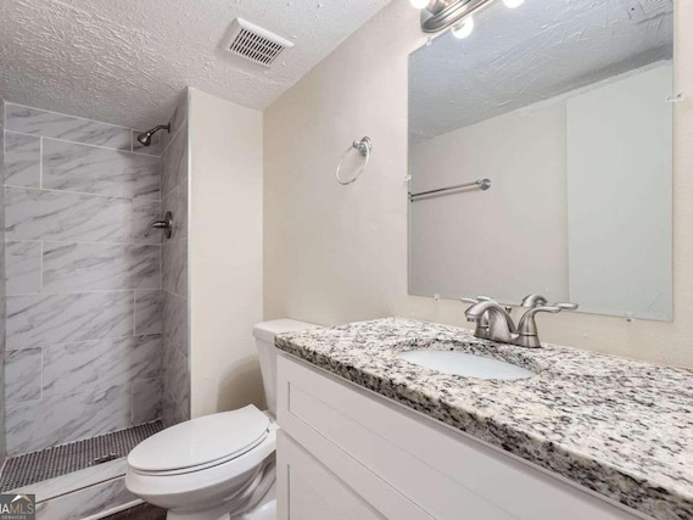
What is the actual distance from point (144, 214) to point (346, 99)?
166 centimetres

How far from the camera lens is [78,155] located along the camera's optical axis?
1953mm

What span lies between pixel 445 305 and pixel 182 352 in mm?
1466

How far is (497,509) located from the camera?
38cm

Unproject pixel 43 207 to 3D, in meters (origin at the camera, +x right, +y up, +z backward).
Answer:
(-1.78, 0.31, -1.85)

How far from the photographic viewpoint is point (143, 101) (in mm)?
1780

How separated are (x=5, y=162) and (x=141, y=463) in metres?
1.85

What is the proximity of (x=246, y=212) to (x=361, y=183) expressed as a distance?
2.85ft

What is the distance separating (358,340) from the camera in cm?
77

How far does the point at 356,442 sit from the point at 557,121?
868mm

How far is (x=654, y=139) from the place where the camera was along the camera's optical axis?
63 cm

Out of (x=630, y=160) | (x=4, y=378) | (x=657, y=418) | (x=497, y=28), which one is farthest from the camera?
(x=4, y=378)

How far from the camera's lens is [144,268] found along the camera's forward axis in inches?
84.7

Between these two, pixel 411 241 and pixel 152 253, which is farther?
pixel 152 253

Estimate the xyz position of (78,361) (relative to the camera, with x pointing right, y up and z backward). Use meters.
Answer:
(-1.63, -0.62, -1.92)

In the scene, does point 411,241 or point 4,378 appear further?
point 4,378

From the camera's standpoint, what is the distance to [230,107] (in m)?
1.79

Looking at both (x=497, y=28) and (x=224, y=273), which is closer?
(x=497, y=28)

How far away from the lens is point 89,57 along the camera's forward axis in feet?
4.55

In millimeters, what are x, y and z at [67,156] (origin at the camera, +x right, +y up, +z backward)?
(-1698, 631, -1919)

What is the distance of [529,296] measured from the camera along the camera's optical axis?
0.80m

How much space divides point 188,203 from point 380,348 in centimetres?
138

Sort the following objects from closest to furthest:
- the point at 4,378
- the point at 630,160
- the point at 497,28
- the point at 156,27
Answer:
the point at 630,160 < the point at 497,28 < the point at 156,27 < the point at 4,378
